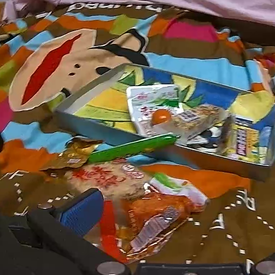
[request] From where this photo was taken, how far away is the spot at pixel 122,98 (centimeters)? Round it. Digits only.
[reply] 55
[request] From where this photo was taken, how far away is the green stick pack located at 134,147 (centimeters)? Round it. Digits only.
[reply] 35
[request] From where this photo was taken, how far away is the metal tray located at 87,126 (centimeters)? Round it. Digits only.
[reply] 42
[request] From where this photo was taken, how far away is the gold packet located at 74,155 (centimeters)? Round it. Digits only.
[reply] 35
